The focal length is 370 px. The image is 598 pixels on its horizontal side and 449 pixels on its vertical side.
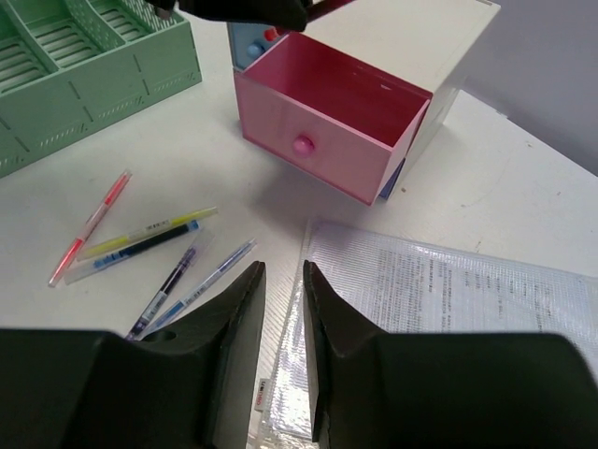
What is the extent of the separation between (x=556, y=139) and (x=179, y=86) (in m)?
0.539

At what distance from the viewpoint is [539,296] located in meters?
0.382

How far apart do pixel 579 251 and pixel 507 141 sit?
17.2 cm

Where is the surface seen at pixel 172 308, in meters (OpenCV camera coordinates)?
(-0.124, 0.076, 0.357)

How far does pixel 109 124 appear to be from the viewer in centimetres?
47.9

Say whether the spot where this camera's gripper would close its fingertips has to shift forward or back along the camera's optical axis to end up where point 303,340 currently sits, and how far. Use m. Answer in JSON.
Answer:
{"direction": "forward", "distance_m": 0.196}

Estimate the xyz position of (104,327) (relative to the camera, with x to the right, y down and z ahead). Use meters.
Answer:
(-0.186, 0.093, 0.346)

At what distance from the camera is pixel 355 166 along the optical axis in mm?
306

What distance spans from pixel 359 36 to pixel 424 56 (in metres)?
0.062

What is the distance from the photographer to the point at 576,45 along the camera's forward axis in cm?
43.7

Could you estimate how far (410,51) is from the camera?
0.328 metres

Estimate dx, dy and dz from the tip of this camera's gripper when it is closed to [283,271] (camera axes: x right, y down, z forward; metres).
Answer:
(-0.010, 0.027, 0.236)

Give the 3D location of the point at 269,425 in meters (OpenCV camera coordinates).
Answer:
(-0.025, 0.166, 0.310)

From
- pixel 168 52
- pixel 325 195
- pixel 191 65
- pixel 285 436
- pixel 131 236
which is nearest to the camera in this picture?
pixel 285 436

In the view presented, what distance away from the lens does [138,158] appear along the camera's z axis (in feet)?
1.491

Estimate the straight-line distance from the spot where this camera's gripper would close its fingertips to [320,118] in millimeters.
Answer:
173

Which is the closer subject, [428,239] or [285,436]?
[285,436]

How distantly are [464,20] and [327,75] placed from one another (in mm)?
147

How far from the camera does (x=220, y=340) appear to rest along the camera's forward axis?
8.3cm

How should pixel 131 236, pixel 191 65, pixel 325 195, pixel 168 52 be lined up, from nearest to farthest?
1. pixel 131 236
2. pixel 325 195
3. pixel 168 52
4. pixel 191 65

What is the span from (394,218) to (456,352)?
406mm

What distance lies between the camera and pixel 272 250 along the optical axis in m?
0.398

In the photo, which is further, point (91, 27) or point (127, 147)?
point (91, 27)

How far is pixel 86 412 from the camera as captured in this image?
3.8cm

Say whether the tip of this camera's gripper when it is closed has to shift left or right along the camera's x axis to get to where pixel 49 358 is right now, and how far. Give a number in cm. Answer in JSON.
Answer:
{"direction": "left", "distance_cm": 1.7}

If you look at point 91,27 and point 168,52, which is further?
point 91,27

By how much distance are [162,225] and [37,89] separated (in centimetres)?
20.0
